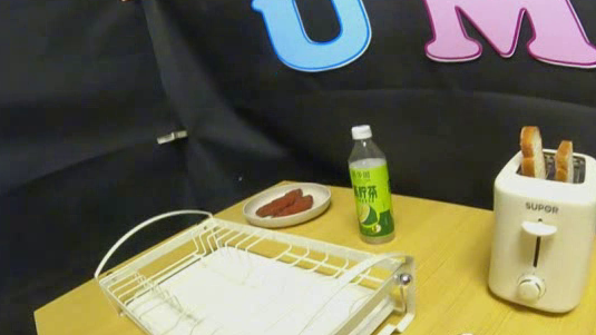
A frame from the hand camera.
**I'd like the distance from the camera to the white dish rack at pixel <260, 309>.**
44 cm

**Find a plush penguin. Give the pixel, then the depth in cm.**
plush penguin not visible

**Locate the toaster and estimate the distance from the camera (cm).**
<541, 237>, 31 cm

**Locate the bottle with one point.**
<371, 187>

